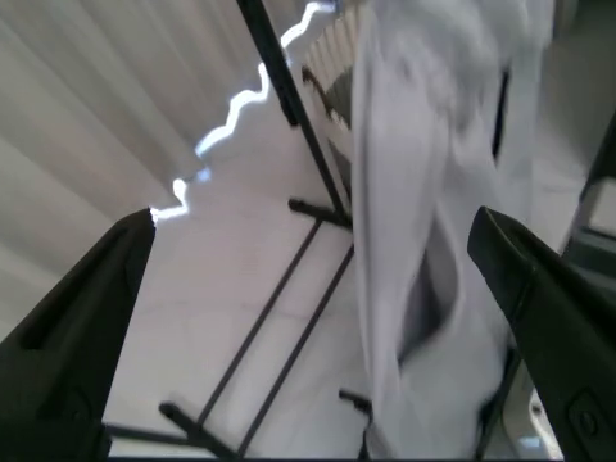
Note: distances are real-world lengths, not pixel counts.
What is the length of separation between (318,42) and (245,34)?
2.216 ft

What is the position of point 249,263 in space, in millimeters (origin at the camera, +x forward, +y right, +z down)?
(1322, -187, 104)

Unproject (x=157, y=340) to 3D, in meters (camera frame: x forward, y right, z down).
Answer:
(1.269, -0.471, 0.343)

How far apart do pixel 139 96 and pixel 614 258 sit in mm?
1300

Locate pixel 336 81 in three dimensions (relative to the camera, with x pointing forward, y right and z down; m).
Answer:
(1.171, 0.079, -0.417)

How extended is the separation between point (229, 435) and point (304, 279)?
46.9cm

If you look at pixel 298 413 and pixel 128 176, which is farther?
pixel 128 176

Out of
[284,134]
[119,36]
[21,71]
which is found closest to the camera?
[21,71]

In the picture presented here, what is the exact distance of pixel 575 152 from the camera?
123.1cm

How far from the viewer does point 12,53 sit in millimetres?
971

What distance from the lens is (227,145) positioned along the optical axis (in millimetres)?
1627

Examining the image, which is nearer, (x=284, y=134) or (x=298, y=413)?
(x=298, y=413)

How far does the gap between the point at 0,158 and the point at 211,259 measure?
655 mm

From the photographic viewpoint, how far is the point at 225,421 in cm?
109.1

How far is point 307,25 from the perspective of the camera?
1906 mm

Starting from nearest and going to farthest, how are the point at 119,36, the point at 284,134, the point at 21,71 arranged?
the point at 21,71, the point at 119,36, the point at 284,134

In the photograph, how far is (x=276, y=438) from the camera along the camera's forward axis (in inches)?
40.85

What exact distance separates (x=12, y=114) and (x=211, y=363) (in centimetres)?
85.5

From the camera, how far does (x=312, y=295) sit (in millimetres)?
1207

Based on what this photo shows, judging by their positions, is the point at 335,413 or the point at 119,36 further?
the point at 119,36

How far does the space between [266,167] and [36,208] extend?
750 millimetres

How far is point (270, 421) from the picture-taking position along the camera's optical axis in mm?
1062

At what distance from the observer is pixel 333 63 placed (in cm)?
113.4
